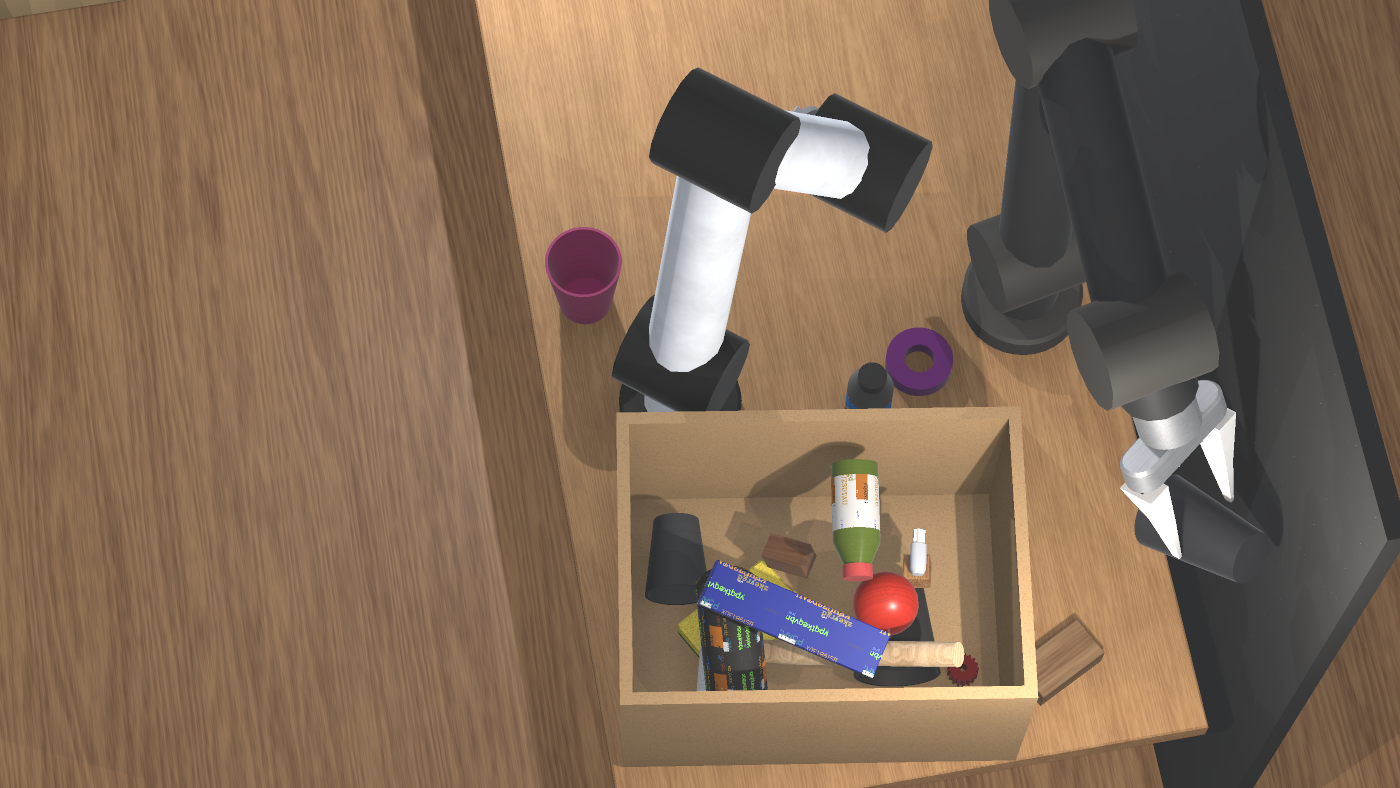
Operator: Work out how far the cup at [583, 273] is from the camera's viewpoint. Roughly is fine.
Robot: About 3.6 m.
Operator: How far into the scene is the plug at [918, 553], counting from the camera? Roughly is fine.
Robot: About 3.4 m.
Operator: What's the length of the vector from the spot at [993, 430] to the cup at [583, 273]? Roughly is fine.
Robot: About 0.5 m.
Operator: Which lies at the greater depth: the box at [794, 619] or the spot at [1184, 568]?
Robot: The spot at [1184, 568].
Operator: Camera-to-bottle at [869, 388] range? Roughly is fine.
Robot: About 3.4 m.
Operator: Along the viewing direction, how far away is the spot at [993, 430]? Roughly is fine.
Robot: About 3.3 m.
Operator: Please verify whether the lens is less than 2 m from the spot at [1118, 145].
Robot: No.
Operator: The spot at [1020, 715] vs the spot at [1286, 760]: is the first one nearer the camera?
Robot: Yes.
